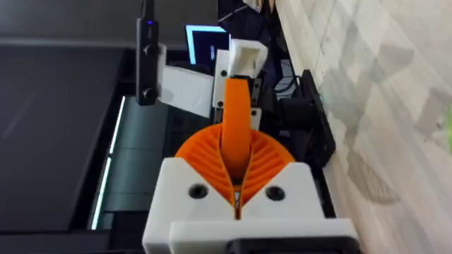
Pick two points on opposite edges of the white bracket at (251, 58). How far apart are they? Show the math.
Actual size ≈ 4.0 cm
Edge pixels: (229, 57), (265, 60)
Apparent size = √((265 - 229)² + (60 - 57)²) = 36 px
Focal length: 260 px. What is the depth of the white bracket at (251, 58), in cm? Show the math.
Depth = focal length × actual size / apparent size = 260 × 4.0 / 36 = 28.9 cm
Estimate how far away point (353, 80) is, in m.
0.358
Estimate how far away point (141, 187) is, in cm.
293.5
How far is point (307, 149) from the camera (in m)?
0.504
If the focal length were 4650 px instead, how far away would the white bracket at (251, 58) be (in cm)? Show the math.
Depth = focal length × actual size / apparent size = 4650 × 4.0 / 36 = 516.7 cm
